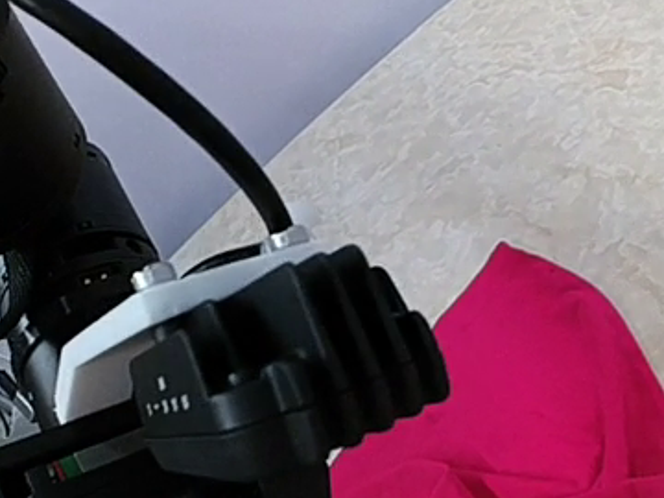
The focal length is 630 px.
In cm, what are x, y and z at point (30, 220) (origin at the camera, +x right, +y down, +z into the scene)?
(-8.1, -0.9, 15.5)

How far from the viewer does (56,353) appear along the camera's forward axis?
16.1 cm

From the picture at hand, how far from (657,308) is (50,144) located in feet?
1.108

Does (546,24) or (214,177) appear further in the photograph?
(214,177)

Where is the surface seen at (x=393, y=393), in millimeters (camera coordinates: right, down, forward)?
(8, 18, 78)

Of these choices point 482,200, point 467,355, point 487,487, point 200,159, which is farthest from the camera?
point 200,159

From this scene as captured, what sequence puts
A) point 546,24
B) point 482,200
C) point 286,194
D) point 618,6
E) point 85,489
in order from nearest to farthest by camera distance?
point 85,489
point 482,200
point 618,6
point 546,24
point 286,194

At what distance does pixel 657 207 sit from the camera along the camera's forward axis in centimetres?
38.9

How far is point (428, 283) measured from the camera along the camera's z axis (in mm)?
480

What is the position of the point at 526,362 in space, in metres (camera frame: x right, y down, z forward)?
(0.122, 0.069, 0.376)

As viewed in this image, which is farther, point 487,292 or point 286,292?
point 487,292

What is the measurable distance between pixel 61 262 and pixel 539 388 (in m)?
0.290

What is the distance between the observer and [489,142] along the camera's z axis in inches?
21.26

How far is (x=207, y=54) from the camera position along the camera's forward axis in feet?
2.417

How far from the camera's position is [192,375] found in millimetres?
79

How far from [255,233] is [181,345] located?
621 mm

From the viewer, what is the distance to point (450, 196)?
52.7 cm

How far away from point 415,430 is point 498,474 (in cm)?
7.4

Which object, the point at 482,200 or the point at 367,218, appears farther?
the point at 367,218

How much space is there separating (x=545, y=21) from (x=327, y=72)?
0.301 m

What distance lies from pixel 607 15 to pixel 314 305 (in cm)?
59.4

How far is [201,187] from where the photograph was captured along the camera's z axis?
2.630ft

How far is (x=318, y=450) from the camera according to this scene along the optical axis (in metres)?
0.071
